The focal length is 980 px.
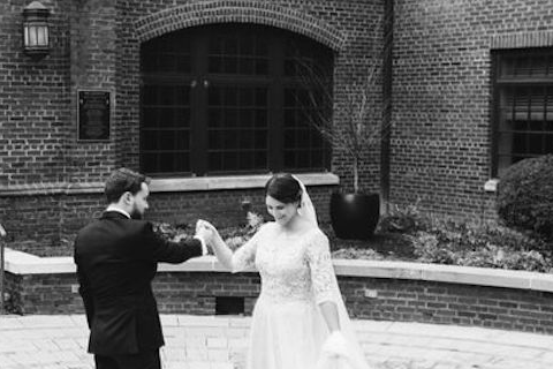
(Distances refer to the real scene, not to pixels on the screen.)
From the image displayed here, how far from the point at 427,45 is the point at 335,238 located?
3773mm

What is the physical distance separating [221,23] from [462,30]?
13.0ft

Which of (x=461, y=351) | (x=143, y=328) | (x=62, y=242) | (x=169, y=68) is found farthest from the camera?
(x=169, y=68)

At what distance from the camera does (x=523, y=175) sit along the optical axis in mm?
12499

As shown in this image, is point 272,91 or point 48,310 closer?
point 48,310

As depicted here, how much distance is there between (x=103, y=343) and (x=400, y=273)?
242 inches

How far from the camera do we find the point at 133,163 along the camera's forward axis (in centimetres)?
1440

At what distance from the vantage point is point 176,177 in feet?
49.4

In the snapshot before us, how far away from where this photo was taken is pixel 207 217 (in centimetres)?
1515

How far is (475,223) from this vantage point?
1574 centimetres

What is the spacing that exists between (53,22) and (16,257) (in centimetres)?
324

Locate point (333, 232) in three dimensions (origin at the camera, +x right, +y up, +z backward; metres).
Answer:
(0.90, -0.76, -15.69)

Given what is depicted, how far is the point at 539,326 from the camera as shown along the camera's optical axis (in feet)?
34.2

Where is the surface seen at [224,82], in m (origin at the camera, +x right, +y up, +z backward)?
(-0.83, 1.61, -15.39)

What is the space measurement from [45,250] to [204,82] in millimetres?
4468

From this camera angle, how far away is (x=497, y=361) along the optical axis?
30.6 feet

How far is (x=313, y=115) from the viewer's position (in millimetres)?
16487

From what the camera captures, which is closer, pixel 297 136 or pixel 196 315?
pixel 196 315

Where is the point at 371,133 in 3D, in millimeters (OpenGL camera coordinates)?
(1607, 876, -16772)

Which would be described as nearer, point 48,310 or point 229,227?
point 48,310

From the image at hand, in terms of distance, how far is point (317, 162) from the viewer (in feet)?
55.0

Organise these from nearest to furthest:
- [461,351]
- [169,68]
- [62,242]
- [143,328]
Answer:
1. [143,328]
2. [461,351]
3. [62,242]
4. [169,68]

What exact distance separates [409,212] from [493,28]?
11.0 feet
